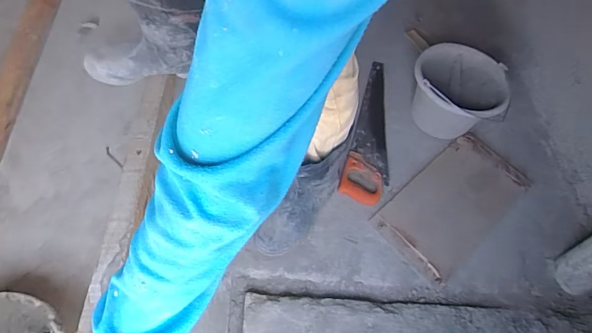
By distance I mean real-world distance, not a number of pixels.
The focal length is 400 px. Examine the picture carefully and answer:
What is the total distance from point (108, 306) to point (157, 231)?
0.104m

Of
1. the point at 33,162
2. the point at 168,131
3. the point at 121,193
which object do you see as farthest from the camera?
the point at 33,162

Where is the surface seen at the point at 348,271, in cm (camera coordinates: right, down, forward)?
(11.7, 23.4, 89.6)

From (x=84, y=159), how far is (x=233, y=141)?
35.08 inches

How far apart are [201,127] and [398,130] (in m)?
0.934

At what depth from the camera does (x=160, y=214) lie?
0.312 meters

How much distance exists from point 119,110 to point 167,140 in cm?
91.6

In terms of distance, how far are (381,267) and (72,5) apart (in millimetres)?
1202

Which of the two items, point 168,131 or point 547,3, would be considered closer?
point 168,131

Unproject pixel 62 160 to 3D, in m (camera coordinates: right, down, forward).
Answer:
(-0.574, -0.014, 0.994)

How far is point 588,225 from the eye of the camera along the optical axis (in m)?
0.911

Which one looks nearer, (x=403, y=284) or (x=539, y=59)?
(x=403, y=284)

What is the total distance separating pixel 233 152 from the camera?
10.16 inches

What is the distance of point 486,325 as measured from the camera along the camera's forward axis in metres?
0.804

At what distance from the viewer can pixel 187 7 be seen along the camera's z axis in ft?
2.236

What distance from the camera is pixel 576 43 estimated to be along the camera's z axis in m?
1.049

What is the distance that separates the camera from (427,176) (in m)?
1.029

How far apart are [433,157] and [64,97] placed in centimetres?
100.6

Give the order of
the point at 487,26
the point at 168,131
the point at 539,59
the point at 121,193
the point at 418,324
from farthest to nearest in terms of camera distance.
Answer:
1. the point at 487,26
2. the point at 539,59
3. the point at 418,324
4. the point at 121,193
5. the point at 168,131

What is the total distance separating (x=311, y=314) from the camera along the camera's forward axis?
0.810 metres

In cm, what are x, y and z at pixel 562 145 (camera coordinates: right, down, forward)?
(67.2, -5.3, 101.9)

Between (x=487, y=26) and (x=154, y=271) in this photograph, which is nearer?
(x=154, y=271)

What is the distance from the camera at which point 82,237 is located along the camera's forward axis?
878mm
